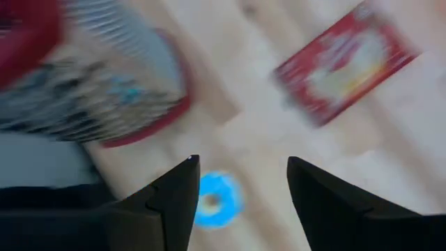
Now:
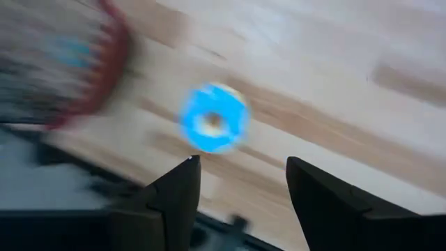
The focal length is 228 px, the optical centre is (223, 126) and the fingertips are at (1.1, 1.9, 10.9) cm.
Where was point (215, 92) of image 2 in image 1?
[222, 180]
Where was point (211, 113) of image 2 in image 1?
[212, 193]
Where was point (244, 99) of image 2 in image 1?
[240, 191]
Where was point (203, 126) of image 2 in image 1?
[202, 205]
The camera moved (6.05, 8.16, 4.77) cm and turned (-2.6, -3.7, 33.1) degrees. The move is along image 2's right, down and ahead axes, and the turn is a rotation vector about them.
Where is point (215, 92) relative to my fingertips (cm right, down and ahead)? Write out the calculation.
In image 1: (222, 180)
Lens distortion: small
With the camera's turn undone = (222, 180) rotated by (2.6, 3.7, -33.1) degrees = (263, 158)
Parallax in y = 158 - 92 = 66 px
Pixels from centre = 158 - 126 = 32 px
Depth = (focal length * move down - pixels from centre * move ahead) / parallax = (228 * 8.16 - 32 * 4.77) / 66 = (1860.48 - 152.64) / 66 = 1707.84 / 66 = 25.9 cm
Right of the camera = (x - centre x) * depth / focal length = (215 - 223) * 25.9 / 228 = -0.9 cm
Down from the camera = (y - centre y) * depth / focal length = (92 - 126) * 25.9 / 228 = -3.9 cm
From the fingertips = (right, down, depth) - fingertips = (-0.9, -3.9, 25.9) - (1.1, 1.9, 10.9) = (-2.0, -5.8, 15.0) cm
Between the fingers? no
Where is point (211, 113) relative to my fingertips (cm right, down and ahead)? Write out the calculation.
In image 1: (212, 193)
Lens distortion: small
With the camera's turn undone = (212, 193) rotated by (2.6, 3.7, -33.1) degrees = (261, 174)
Parallax in y = 174 - 113 = 61 px
Pixels from centre = 174 - 126 = 48 px
Depth = (focal length * move down - pixels from centre * move ahead) / parallax = (228 * 8.16 - 48 * 4.77) / 61 = (1860.48 - 228.96) / 61 = 1631.52 / 61 = 26.7 cm
Right of the camera = (x - centre x) * depth / focal length = (211 - 223) * 26.7 / 228 = -1.4 cm
Down from the camera = (y - centre y) * depth / focal length = (113 - 126) * 26.7 / 228 = -1.5 cm
From the fingertips = (right, down, depth) - fingertips = (-1.4, -1.5, 26.7) - (1.1, 1.9, 10.9) = (-2.5, -3.4, 15.8) cm
Between the fingers? no
